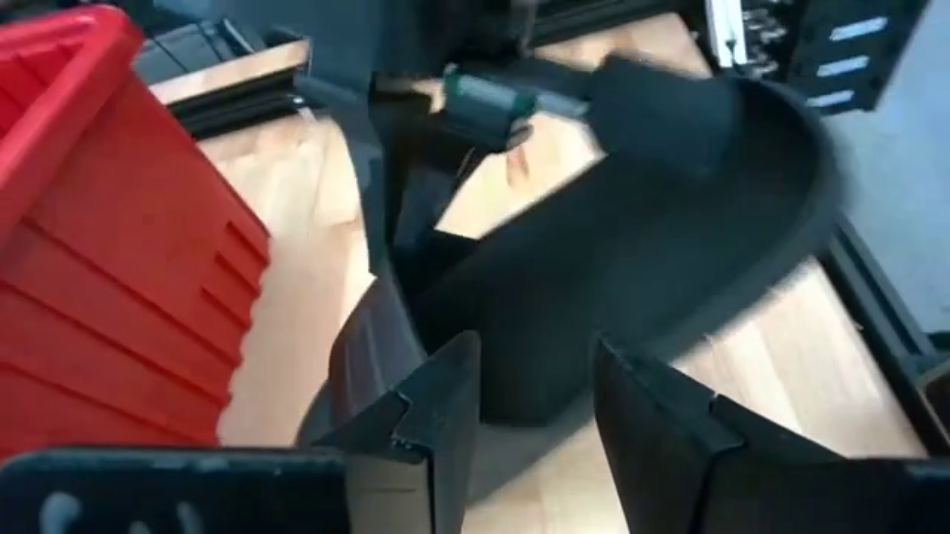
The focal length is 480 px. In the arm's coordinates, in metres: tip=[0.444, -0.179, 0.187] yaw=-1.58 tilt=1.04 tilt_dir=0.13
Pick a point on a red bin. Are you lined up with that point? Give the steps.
Red bin: pixel (134, 236)
Where the gripper would land if lowered straight down: (578, 524)
Error right in the picture ≈ -0.238 m
Error up in the picture ≈ 0.142 m
Picture right, in the arm's axes = (cos(yaw), sin(yaw)) = (cos(-1.58), sin(-1.58)) = (-0.009, -1.000)
Picture up, in the arm's axes = (-sin(yaw), cos(yaw)) = (1.000, -0.009)
Move = error right × picture right + error up × picture up = -0.238 × (-0.009, -1.000) + 0.142 × (1.000, -0.009) = (0.144, 0.237) m
Goal = tip + move = (0.444, -0.179) + (0.144, 0.237) = (0.588, 0.058) m
Length of the move = √(0.144² + 0.237²) = 0.277 m
Lined up (within 0.02 m)? 0.277 ≥ 0.02, so no
